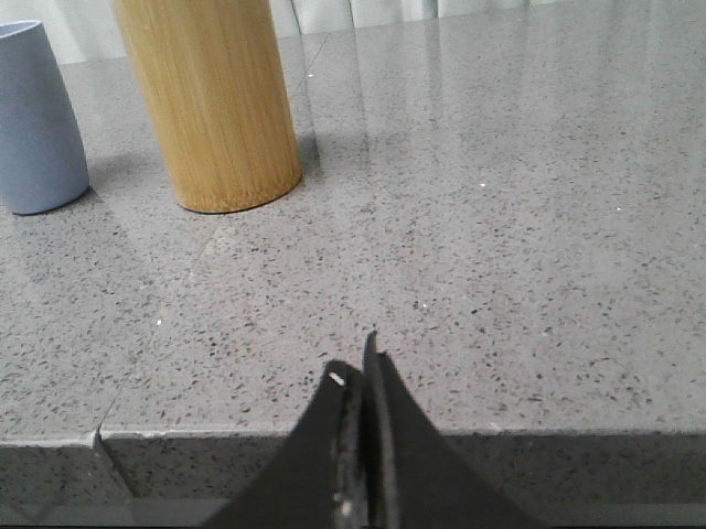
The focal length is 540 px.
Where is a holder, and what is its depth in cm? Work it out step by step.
Location: (211, 99)
Edges: (148, 111), (285, 84)
Size in the image = √((285 - 148)² + (111 - 84)²) = 140 px
True size ≈ 7.7 cm
Distance from the camera = focal length × true size / size in the image = 540 × 7.7 / 140 = 29.7 cm
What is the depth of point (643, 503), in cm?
17.6
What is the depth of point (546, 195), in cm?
28.5
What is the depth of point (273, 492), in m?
0.069
